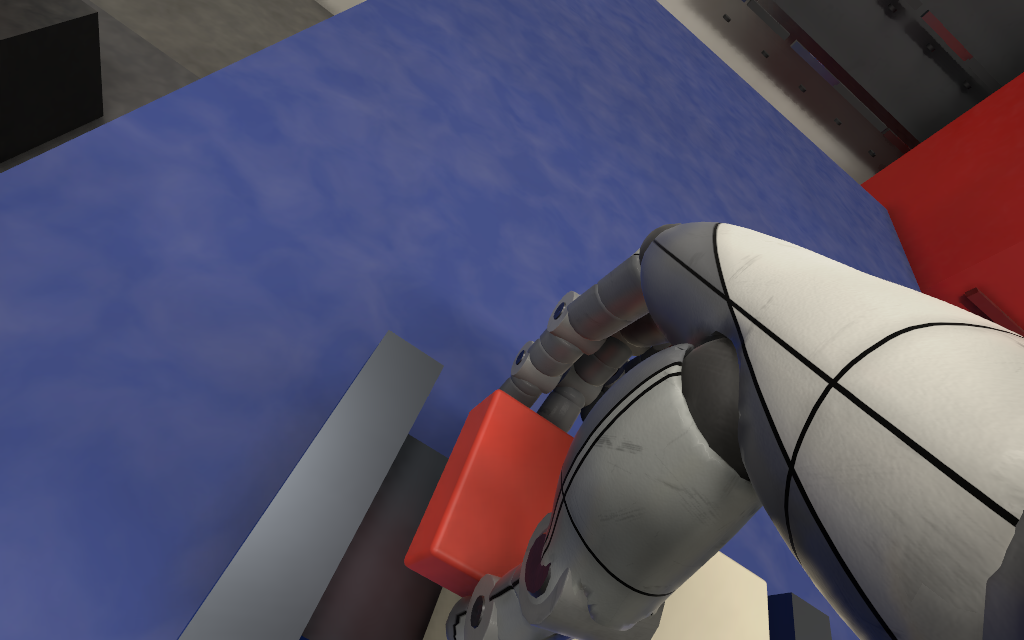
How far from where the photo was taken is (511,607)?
0.390 ft

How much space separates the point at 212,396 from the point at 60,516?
7.0cm

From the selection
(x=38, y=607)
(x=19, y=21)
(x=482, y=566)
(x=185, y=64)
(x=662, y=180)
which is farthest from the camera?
(x=185, y=64)

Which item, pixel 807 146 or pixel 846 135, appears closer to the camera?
pixel 807 146

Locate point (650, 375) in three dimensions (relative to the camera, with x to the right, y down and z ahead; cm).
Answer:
(2.4, 1.0, 8.8)

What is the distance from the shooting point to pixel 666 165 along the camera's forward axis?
68.3 cm

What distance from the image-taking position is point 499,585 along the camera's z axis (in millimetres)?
124

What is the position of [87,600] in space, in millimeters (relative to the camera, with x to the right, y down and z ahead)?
(-158, 105, 191)

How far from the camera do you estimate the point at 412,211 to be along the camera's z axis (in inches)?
15.18

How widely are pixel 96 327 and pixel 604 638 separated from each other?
25.9cm

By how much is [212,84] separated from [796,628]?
1.588 feet

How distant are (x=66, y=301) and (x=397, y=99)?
0.30 m

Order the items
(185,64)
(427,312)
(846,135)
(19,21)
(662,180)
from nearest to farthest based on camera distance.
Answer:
1. (427,312)
2. (662,180)
3. (19,21)
4. (185,64)
5. (846,135)

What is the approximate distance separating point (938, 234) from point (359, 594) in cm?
133.7

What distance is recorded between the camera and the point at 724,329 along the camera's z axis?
3.38 inches

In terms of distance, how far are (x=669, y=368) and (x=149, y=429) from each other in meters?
0.24

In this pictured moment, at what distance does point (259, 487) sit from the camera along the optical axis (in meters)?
0.24

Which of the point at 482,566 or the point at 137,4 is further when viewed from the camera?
the point at 137,4

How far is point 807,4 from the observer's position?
1.34m

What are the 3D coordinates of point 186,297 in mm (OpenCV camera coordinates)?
(-169, -12, 266)

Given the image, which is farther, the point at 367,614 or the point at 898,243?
the point at 898,243

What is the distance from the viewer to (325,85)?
1.333 feet

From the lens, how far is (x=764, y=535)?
0.41 meters
